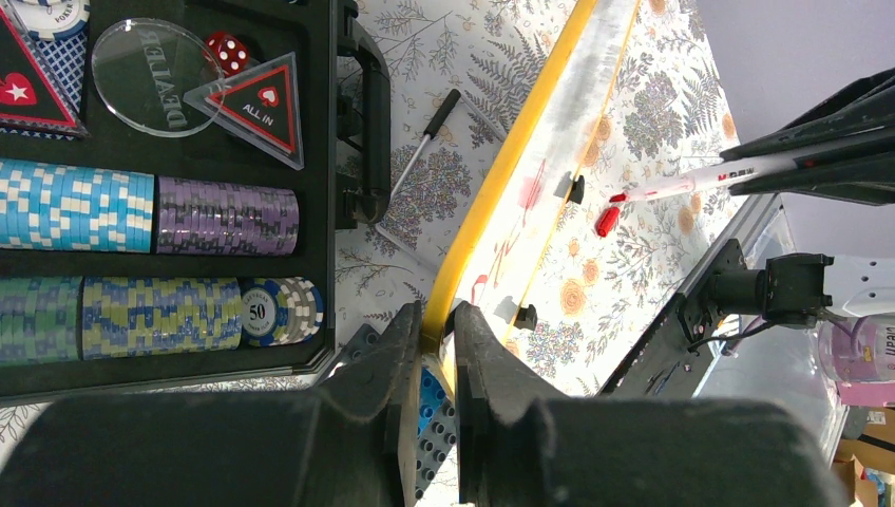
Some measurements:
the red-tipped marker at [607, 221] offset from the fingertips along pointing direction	0.282 m.
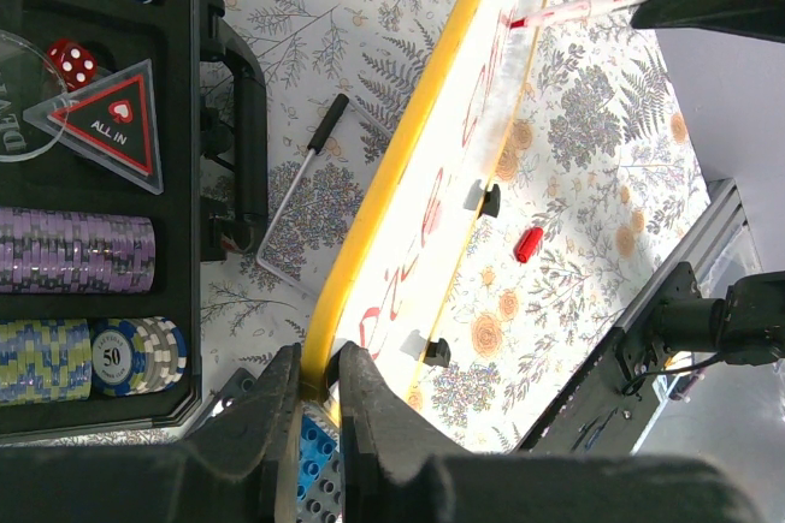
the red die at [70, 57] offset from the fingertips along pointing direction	0.166 m.
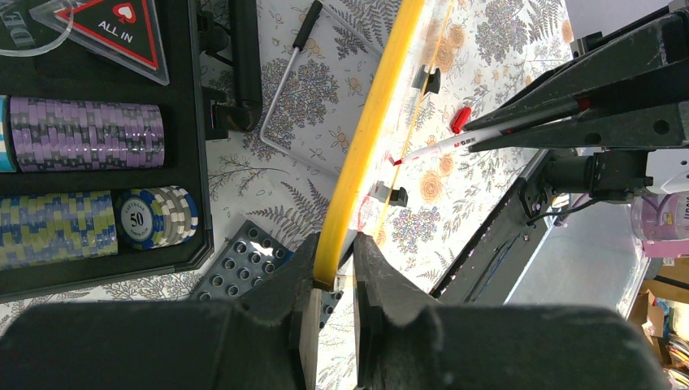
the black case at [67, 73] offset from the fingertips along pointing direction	0.100 m.
